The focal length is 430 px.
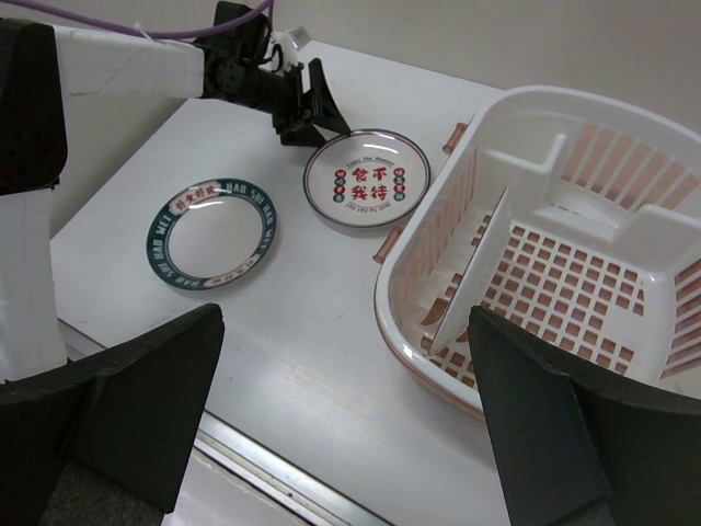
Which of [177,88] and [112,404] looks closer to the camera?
[112,404]

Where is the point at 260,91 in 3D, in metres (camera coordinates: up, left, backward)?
(0.222, 0.132, -0.564)

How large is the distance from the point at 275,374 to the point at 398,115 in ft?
1.597

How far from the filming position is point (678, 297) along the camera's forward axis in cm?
51.2

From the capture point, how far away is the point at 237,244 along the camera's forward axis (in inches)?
25.38

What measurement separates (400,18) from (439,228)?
45.3 cm

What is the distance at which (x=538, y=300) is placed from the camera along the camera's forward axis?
556mm

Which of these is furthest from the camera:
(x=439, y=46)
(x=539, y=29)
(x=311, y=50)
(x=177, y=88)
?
(x=311, y=50)

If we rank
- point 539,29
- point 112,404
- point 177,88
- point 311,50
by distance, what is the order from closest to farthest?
1. point 112,404
2. point 177,88
3. point 539,29
4. point 311,50

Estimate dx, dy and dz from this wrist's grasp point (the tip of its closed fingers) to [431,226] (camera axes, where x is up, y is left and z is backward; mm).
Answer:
(57, -86, -341)

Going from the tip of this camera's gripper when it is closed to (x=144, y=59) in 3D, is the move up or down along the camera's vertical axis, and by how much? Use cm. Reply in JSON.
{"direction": "up", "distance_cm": 21.4}

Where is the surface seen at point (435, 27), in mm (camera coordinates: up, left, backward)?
(402, -130, -739)

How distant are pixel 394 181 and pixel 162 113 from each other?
0.471m

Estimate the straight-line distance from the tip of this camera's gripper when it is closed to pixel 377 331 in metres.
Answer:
0.424

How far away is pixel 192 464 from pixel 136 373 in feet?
1.581

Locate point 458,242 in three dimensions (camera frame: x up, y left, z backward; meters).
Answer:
(0.024, -0.137, -0.602)

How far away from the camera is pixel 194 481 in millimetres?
487

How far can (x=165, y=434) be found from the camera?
108mm

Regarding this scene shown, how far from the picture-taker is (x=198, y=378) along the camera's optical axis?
5.06 inches

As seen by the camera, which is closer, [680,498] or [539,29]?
[680,498]

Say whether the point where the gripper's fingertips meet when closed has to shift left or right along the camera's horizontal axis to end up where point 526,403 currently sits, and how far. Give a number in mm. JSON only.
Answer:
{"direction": "right", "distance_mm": 43}

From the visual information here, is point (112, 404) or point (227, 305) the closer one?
point (112, 404)

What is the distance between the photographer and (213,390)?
54.6 cm

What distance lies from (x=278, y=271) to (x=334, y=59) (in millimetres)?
479

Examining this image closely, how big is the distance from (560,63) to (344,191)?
403 mm

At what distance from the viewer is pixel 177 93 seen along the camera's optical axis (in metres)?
0.466

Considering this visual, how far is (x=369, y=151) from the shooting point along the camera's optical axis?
722mm
